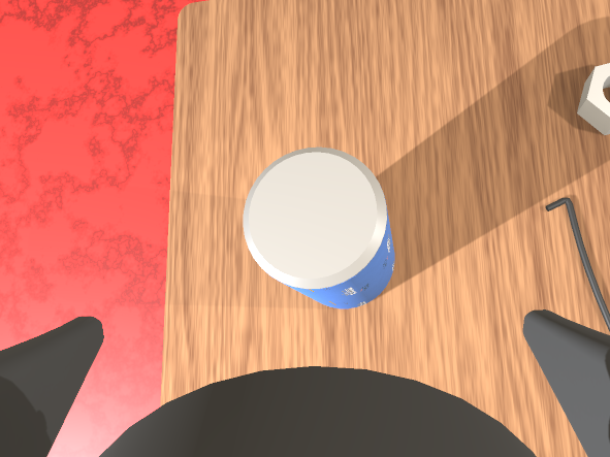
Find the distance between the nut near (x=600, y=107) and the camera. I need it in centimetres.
approximately 31.8 centimetres
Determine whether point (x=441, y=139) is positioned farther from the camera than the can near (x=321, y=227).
yes
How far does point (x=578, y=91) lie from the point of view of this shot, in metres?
approximately 0.343 metres
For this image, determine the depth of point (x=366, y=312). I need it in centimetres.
approximately 33.8 centimetres
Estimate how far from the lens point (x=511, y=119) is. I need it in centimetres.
approximately 34.8 centimetres
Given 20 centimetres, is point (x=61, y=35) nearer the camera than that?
no
